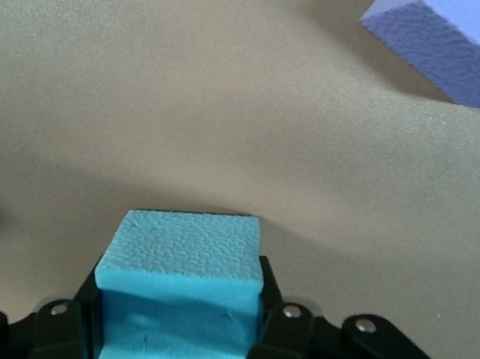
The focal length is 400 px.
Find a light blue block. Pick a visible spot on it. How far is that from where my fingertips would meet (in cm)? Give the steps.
Where the fingertips would meet: pixel (184, 287), depth ≈ 16.4 cm
Light blue block: pixel (180, 275), depth ≈ 12.3 cm
Forward = object depth - fingertip depth = 12.3 - 16.4 = -4.1 cm
Right of the fingertips ≈ 0.1 cm
Down from the fingertips ≈ -1.9 cm
Distance = sqrt(forward^2 + right^2 + down^2) = sqrt((-4.1)^2 + 0.1^2 + (-1.9)^2) = 4.5 cm
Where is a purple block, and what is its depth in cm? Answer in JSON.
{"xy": [452, 11], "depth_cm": 10.8}
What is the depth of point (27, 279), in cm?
19.5
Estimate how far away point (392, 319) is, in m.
0.19
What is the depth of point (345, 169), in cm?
17.8
